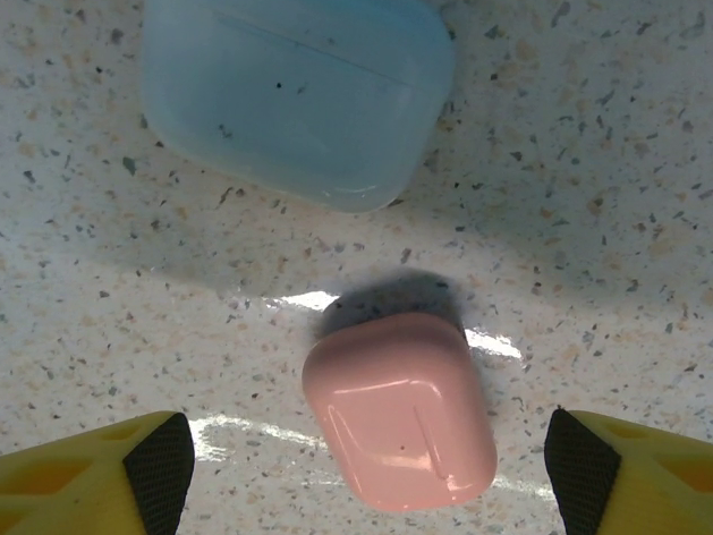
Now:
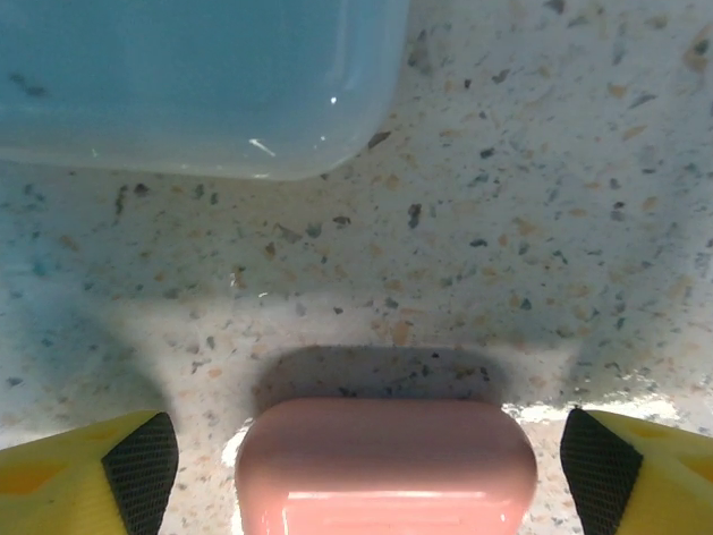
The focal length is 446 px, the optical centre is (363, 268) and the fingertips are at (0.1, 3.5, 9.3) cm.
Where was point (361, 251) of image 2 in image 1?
[365, 268]
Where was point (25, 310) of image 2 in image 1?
[134, 247]
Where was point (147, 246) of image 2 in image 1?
[230, 228]
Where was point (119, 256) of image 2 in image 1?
[210, 230]
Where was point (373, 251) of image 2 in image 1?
[373, 270]
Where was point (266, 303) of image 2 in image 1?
[294, 286]
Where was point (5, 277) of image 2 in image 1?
[131, 223]
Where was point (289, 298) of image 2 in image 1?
[309, 286]
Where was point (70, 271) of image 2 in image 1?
[175, 231]
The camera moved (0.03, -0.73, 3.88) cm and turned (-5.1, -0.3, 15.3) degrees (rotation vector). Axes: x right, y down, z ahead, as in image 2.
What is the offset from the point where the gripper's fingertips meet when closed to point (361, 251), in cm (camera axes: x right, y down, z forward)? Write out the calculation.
In image 1: (365, 268)
Lens distortion: small
With the camera's turn undone = (365, 268) rotated by (5.1, 0.3, -15.3) degrees = (362, 228)
Parallax in y = 228 − 251 = -23 px
Pixels from centre = 228 − 268 = -40 px
Depth = (focal length × move down − pixels from centre × move ahead) ÷ parallax = (446 × (-0.73) − (-40) × 3.88) ÷ (-23) = (-325.58 − (-155.2)) ÷ (-23) = -170.38 ÷ (-23) = 7.4 cm
Right of the camera = (x − centre x) × depth ÷ focal length = (361 − 363) × 7.4 ÷ 446 = 0.0 cm
Down from the camera = (y − centre y) × depth ÷ focal length = (251 − 268) × 7.4 ÷ 446 = -0.3 cm
From the fingertips = (right, down, depth) − fingertips = (0.0, -0.3, 7.4) − (0.1, 3.5, 9.3) = (-0.1, -3.8, -1.9) cm
Would the fingertips close on that exact spot? no
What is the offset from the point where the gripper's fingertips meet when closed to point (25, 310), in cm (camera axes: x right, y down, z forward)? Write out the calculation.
In image 1: (134, 247)
Lens distortion: small
With the camera's turn undone = (134, 247) rotated by (5.1, 0.3, -15.3) degrees = (134, 269)
Parallax in x = 134 − 25 = 109 px
Pixels from centre = 134 − 363 = -229 px
Depth = (focal length × move right − pixels from centre × move ahead) ÷ parallax = (446 × 0.03 − (-229) × 3.88) ÷ 109 = (13.38 − (-888.52)) ÷ 109 = 901.9 ÷ 109 = 8.3 cm
Right of the camera = (x − centre x) × depth ÷ focal length = (25 − 363) × 8.3 ÷ 446 = -6.3 cm
Down from the camera = (y − centre y) × depth ÷ focal length = (310 − 268) × 8.3 ÷ 446 = 0.8 cm
From the fingertips = (right, down, depth) − fingertips = (-6.3, 0.8, 8.3) − (0.1, 3.5, 9.3) = (-6.4, -2.7, -1.0) cm
Would the fingertips close on that exact spot? no
